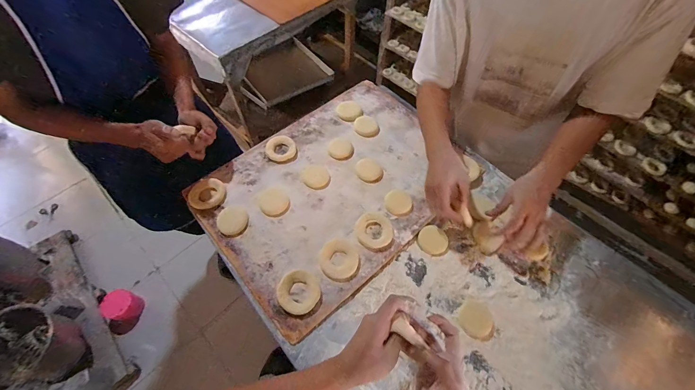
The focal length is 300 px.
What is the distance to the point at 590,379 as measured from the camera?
52.7 centimetres

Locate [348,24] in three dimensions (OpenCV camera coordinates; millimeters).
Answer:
(7, -981, 1746)

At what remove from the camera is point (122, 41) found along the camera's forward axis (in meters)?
0.697

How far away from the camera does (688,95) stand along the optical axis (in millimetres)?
1044

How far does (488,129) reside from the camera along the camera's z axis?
2.589 ft

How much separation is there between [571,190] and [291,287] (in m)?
1.636

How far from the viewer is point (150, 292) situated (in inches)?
62.15

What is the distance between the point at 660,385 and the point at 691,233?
1.178m

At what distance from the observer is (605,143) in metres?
1.290

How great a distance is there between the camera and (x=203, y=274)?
1637 mm

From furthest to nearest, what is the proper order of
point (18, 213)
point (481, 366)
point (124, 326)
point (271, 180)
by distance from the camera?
point (18, 213) > point (124, 326) > point (271, 180) > point (481, 366)

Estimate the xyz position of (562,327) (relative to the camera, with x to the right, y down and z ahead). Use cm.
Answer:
(40.5, 25.0, 57.2)

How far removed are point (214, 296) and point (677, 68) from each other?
2117 mm

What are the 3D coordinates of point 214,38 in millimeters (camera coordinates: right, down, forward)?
(-594, -704, 1361)

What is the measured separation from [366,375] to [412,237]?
1.035 feet

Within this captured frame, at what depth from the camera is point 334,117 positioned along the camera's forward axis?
825mm

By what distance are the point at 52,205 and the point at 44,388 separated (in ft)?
3.615

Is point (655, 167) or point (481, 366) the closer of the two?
point (481, 366)

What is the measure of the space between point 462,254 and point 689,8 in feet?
1.844

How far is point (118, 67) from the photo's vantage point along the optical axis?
2.396 feet

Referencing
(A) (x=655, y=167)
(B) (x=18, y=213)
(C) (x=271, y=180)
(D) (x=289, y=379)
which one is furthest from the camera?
(B) (x=18, y=213)

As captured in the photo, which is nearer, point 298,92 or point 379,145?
point 379,145

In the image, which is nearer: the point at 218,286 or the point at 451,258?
the point at 451,258
